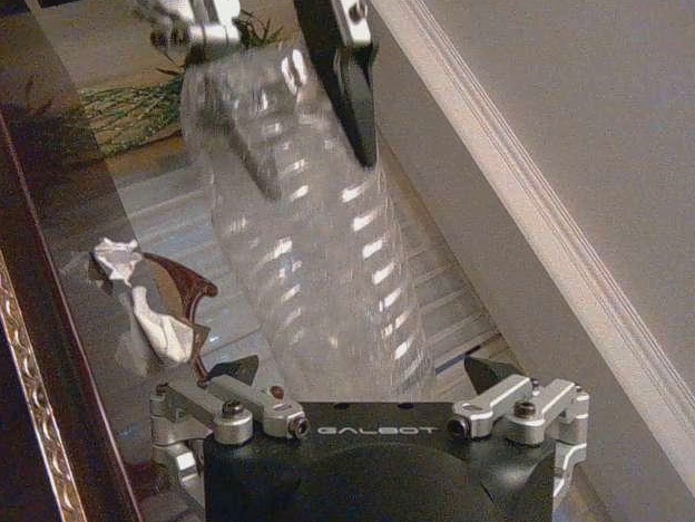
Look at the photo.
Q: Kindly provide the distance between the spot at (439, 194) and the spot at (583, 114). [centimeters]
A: 96.9 centimeters
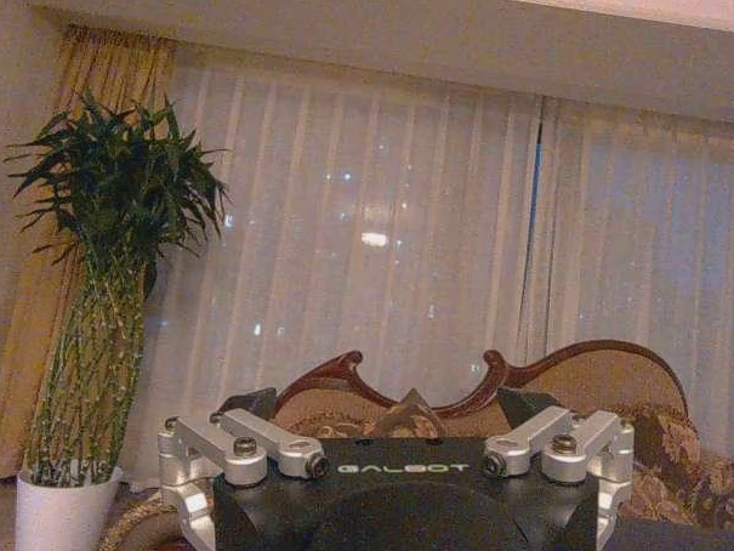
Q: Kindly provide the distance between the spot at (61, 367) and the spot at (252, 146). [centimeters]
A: 148.6 centimeters
